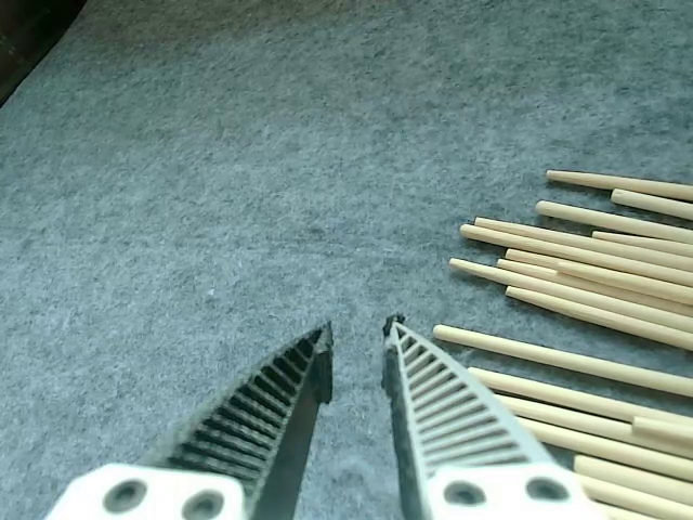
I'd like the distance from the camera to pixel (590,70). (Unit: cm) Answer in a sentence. The estimated depth of pixel (590,70) from the camera is 24.0 cm.
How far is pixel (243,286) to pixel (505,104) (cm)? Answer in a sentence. Going straight from pixel (243,286) to pixel (505,104) covers 15.9 cm.
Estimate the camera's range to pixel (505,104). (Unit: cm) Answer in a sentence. The z-distance from the camera to pixel (505,104) is 24.6 cm.
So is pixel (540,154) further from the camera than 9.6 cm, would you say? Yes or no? Yes.
